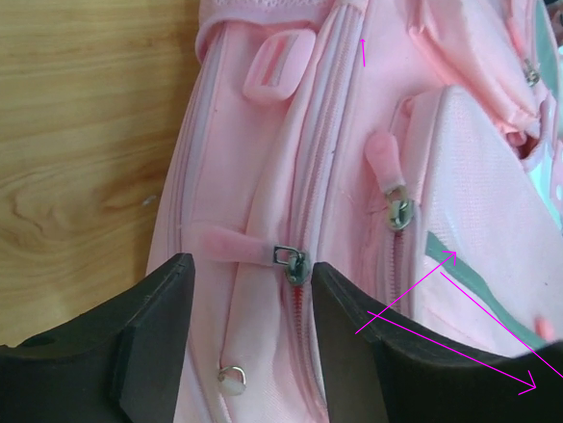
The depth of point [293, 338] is 6.0 inches.
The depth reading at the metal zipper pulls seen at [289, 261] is 5.8 inches.
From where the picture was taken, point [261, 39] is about 7.2 inches away.
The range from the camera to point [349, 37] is 6.8 inches.
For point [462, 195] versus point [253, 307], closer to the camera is point [253, 307].
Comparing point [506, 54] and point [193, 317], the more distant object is point [506, 54].
